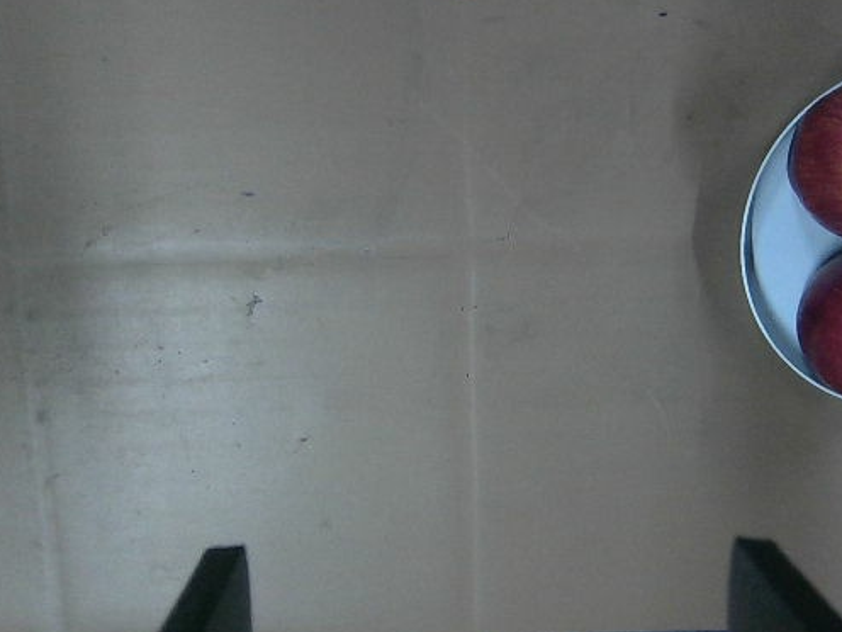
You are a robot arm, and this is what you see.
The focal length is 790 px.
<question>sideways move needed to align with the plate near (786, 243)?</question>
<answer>17.5 centimeters to the right.</answer>
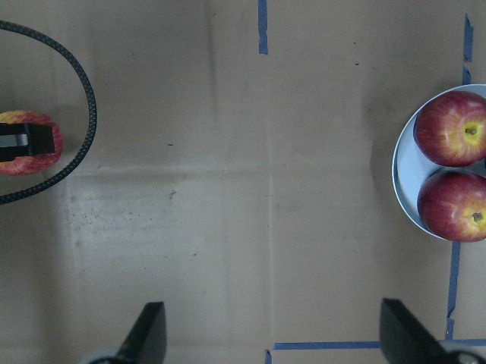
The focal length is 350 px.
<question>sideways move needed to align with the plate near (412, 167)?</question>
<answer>18.2 centimeters to the right.</answer>
